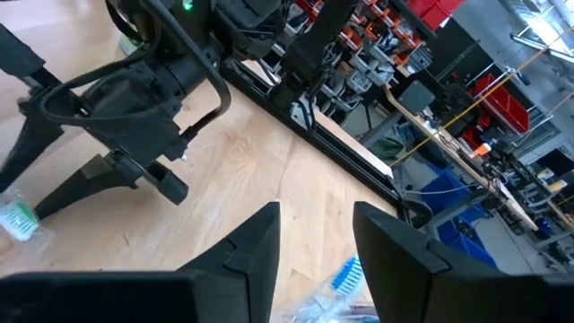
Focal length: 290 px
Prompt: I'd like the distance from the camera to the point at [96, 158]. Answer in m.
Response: around 0.253 meters

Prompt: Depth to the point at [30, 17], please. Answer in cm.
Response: around 35.8 centimeters

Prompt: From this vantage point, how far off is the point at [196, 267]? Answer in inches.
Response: around 2.3 inches

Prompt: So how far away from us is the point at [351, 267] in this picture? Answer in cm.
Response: around 17.8 centimeters

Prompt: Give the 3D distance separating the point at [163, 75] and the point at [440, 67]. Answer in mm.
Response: around 4824 millimeters

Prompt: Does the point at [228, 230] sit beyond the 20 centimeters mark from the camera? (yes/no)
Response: yes

